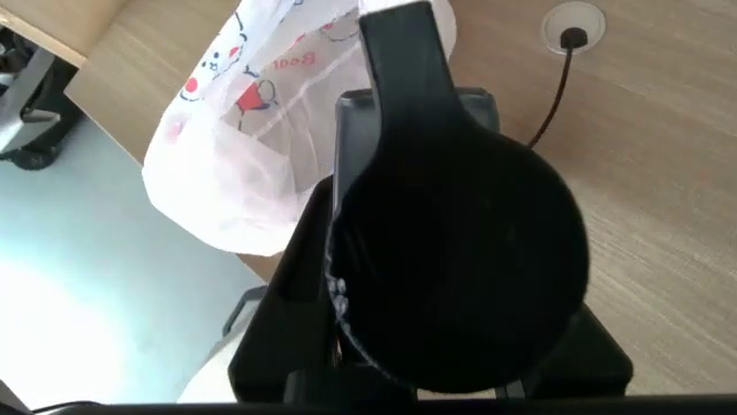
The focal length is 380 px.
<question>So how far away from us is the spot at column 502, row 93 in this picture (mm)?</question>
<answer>Roughly 365 mm.</answer>
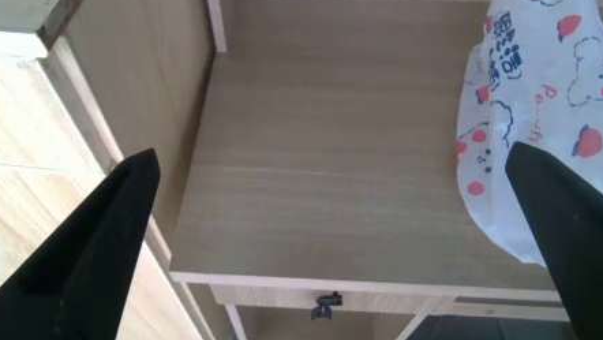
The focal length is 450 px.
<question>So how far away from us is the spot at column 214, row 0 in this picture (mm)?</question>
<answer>Roughly 544 mm.</answer>
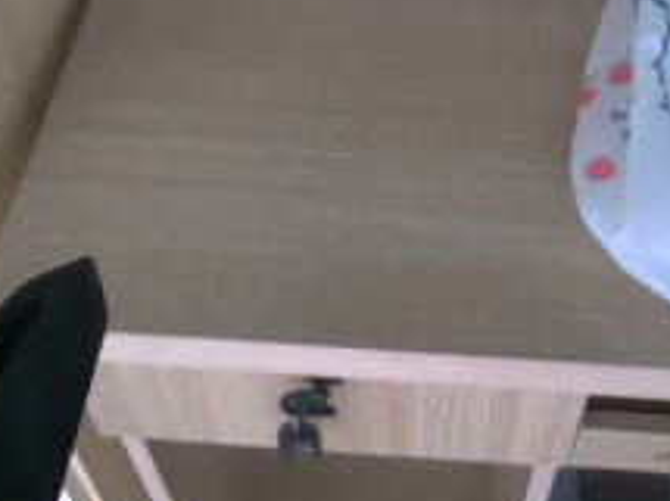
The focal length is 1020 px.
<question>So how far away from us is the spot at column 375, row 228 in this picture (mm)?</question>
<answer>Roughly 532 mm.</answer>
